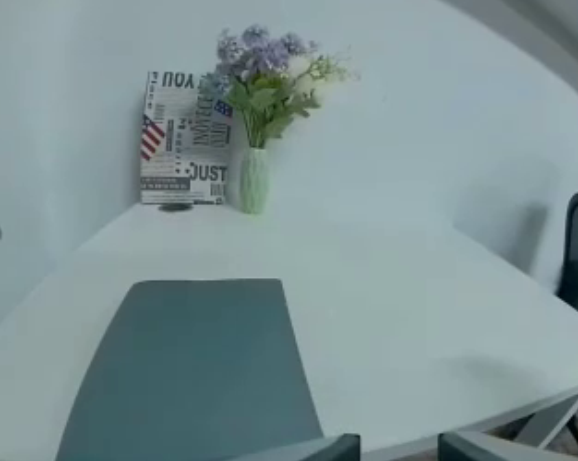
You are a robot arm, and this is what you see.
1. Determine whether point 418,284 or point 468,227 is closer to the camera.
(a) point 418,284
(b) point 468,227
a
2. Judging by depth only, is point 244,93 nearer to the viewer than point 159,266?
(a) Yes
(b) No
b
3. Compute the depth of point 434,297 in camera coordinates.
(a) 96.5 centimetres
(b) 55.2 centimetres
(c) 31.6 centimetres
c
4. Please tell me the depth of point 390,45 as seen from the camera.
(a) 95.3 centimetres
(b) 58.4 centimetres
b
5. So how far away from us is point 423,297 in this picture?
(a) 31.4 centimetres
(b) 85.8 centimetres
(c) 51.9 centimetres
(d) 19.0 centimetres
a
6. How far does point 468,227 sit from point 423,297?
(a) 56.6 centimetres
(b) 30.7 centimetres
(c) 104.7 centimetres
a
